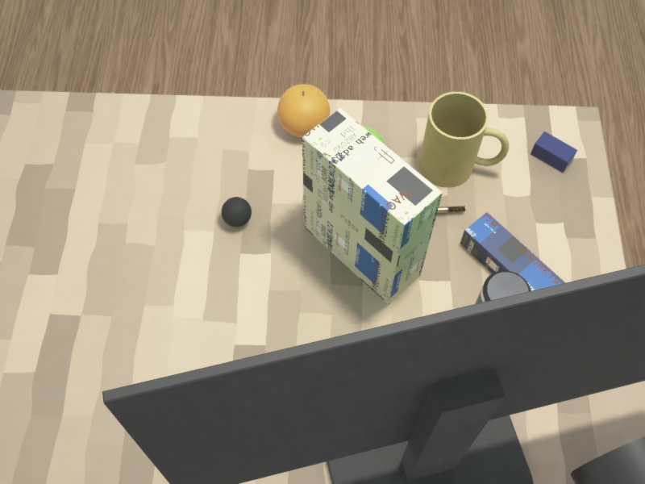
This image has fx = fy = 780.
1. What's the range from the camera to the mug located at x=452, y=152?
Options: 1636mm | 996mm | 606mm | 369mm
996mm
2. In the actual world, the ball located at x=236, y=211 is how far from the box located at x=367, y=204?
Options: 394mm | 228mm
228mm
3. What's the distance from my viewpoint to the block located at x=553, y=152?
Options: 1064mm | 1701mm
1064mm
4. I'd like to know the distance between the block located at x=553, y=152 and the mug located at x=452, y=152.
Options: 289mm | 164mm | 510mm
164mm
5. Please tell me the depth of the box located at x=367, y=204 as seen from the camera.
Options: 841mm | 182mm | 303mm | 505mm
841mm
6. The point at x=185, y=131 is how far from the point at x=451, y=116?
Options: 1290mm | 372mm | 693mm
372mm
7. Could you check if the point at x=185, y=131 is closer to the camera than 1600mm?
Options: Yes | No
Yes
8. depth of the ball located at x=236, y=211
Options: 225mm | 2121mm | 1005mm | 476mm
1005mm
